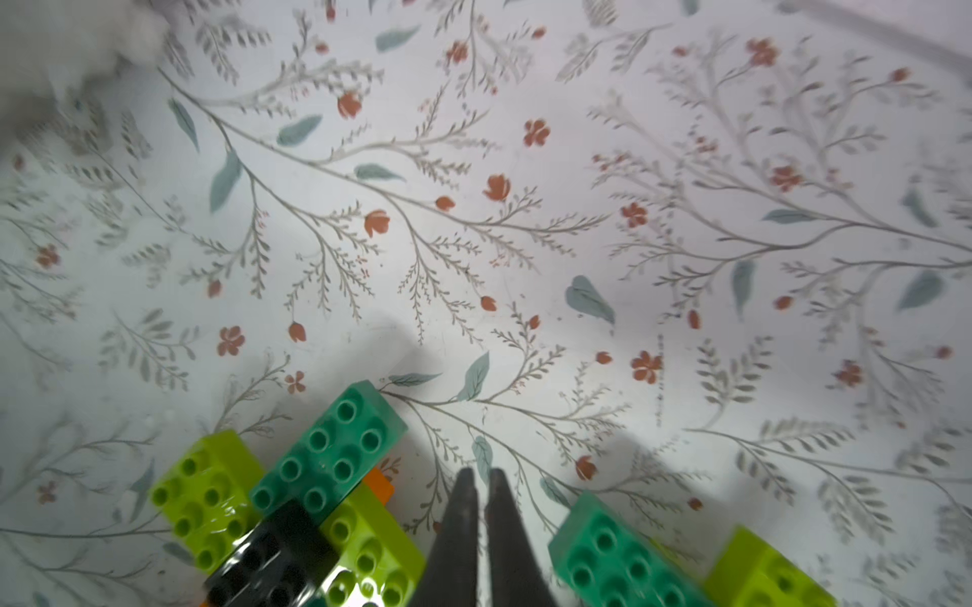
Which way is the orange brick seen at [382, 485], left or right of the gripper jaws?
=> Left
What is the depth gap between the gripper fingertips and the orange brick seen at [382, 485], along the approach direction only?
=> 2.2 in
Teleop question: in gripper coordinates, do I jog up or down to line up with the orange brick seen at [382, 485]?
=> Down
